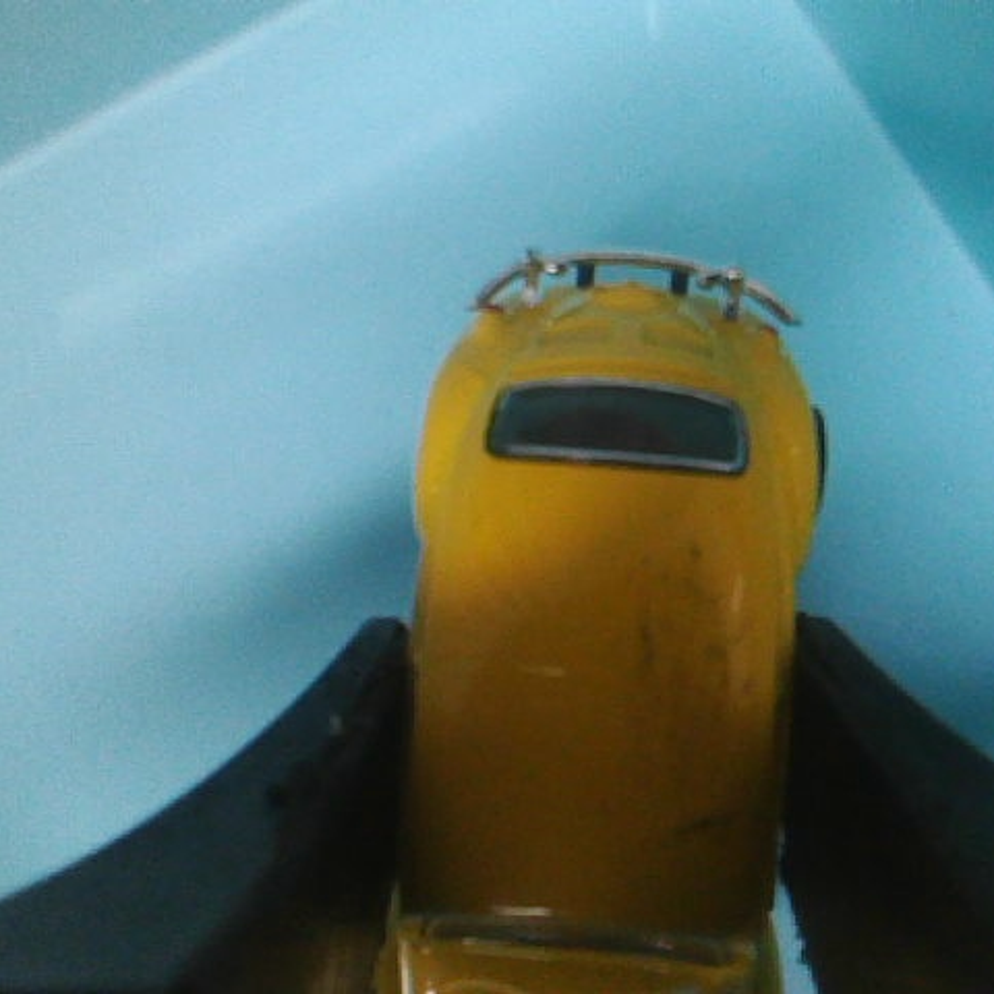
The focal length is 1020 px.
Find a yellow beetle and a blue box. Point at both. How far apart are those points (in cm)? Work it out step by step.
Yellow beetle: pixel (603, 645), depth: about 9.1 cm
Blue box: pixel (181, 415), depth: about 18.1 cm
Gap in the image plane: about 7.8 cm
Depth gap = 18.1 - 9.1 = 9.0 cm
Total distance = sqrt(gap in the image plane^2 + depth gap^2) = sqrt(7.8^2 + 9.0^2) = 11.9 cm
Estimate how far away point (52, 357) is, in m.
0.184
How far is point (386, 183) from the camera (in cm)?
18.3
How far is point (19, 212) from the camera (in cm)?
18.8
